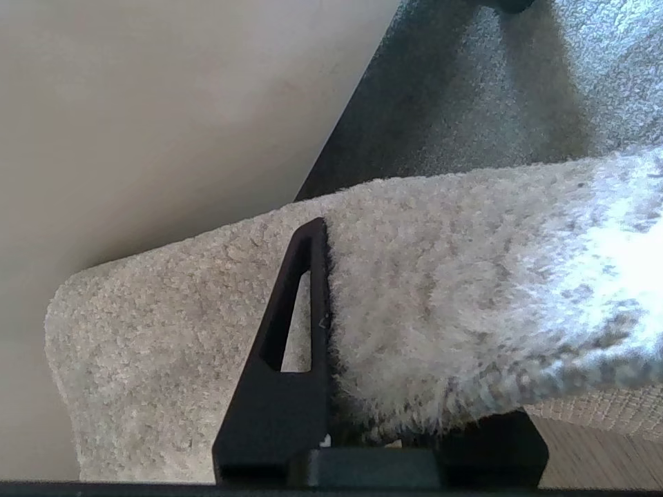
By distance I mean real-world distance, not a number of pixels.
How far is it from pixel (10, 184) over to pixel (121, 126)? No need to be exact. Approximately 0.04 m
If I'm looking through this camera, how far away is pixel (508, 27)? No need to be exact. Approximately 0.28 m
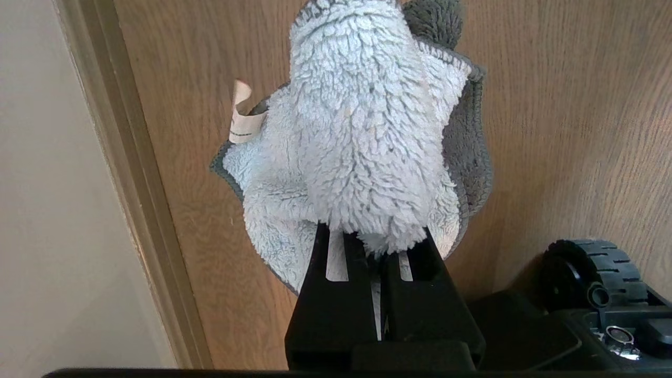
How far is it from pixel (538, 19) over to pixel (605, 284)? No need to be exact. Approximately 0.32 m
If I'm looking through this camera, how far away is pixel (49, 93)? No need to be exact. Approximately 0.34 m
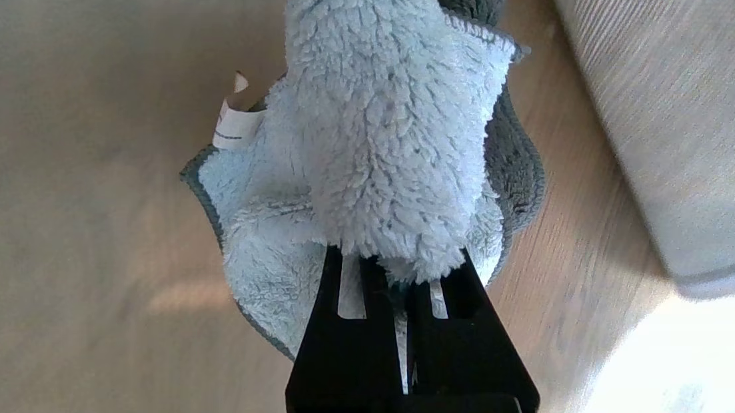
How far is it from pixel (589, 240) over to pixel (71, 210)? No need to be exact. Approximately 0.40 m
If I'm looking through this camera, how far away is pixel (71, 210)? No need to be exact. Approximately 0.19 m
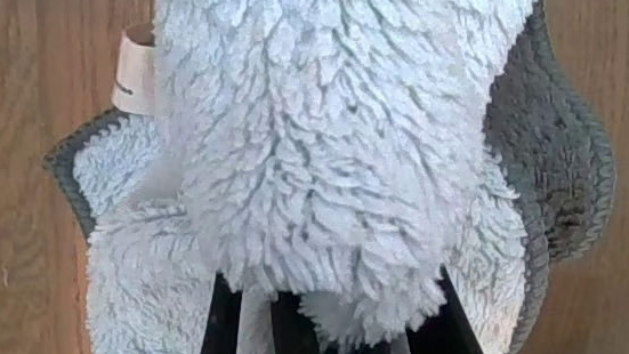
How far is it from pixel (41, 38) over to pixel (13, 306)? No need to be exact. Approximately 0.17 m
If I'm looking through this camera, how far away is pixel (593, 267)? No need to be exact. Approximately 0.48 m
